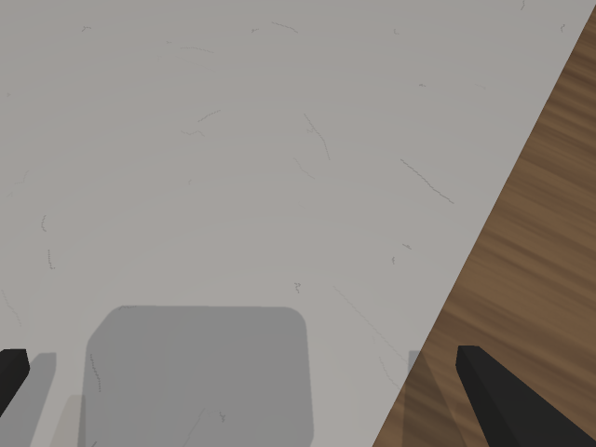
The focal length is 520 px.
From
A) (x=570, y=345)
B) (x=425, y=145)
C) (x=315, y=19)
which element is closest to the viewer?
(x=570, y=345)

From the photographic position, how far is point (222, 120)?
0.17 metres

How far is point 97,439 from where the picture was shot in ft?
0.42

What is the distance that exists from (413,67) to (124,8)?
0.355 feet

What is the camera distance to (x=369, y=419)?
0.14 metres

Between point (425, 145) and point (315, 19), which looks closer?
point (425, 145)

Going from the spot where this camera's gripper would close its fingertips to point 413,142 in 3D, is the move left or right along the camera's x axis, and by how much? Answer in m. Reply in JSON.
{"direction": "right", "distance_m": 0.051}

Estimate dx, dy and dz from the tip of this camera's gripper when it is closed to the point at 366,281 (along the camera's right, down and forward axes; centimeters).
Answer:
(3.2, -1.3, 3.8)

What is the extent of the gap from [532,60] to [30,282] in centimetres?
18.7

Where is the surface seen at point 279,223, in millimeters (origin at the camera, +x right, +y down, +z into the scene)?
(-6, 0, 157)

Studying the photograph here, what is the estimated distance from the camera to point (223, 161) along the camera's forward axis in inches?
6.51

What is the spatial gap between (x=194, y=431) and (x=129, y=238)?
0.06 m

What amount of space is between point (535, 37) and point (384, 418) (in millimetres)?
155

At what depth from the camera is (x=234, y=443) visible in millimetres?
131

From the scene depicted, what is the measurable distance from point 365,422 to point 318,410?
0.50 inches

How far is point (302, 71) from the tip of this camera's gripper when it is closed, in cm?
11.0

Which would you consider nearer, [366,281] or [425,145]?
[366,281]

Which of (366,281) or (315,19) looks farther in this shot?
(315,19)

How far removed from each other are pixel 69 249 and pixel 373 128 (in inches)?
4.07

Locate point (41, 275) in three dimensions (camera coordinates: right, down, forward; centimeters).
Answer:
(-7.2, 1.5, 14.5)

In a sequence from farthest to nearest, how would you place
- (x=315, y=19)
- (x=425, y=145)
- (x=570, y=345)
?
(x=315, y=19), (x=425, y=145), (x=570, y=345)

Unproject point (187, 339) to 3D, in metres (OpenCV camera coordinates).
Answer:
(-0.030, 0.032, 0.141)

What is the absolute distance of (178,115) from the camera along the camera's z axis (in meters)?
0.17

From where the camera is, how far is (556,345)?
0.15 m

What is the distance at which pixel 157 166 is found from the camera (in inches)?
6.40

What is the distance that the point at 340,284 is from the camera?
151 mm
